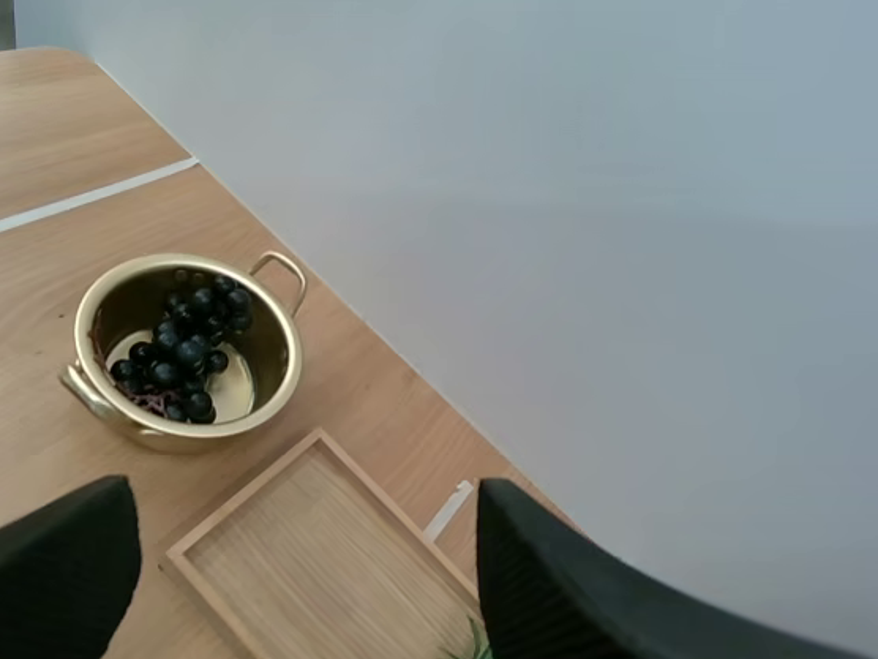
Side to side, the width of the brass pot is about 16.2 cm.
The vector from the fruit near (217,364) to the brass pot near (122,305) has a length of 8.7 cm.
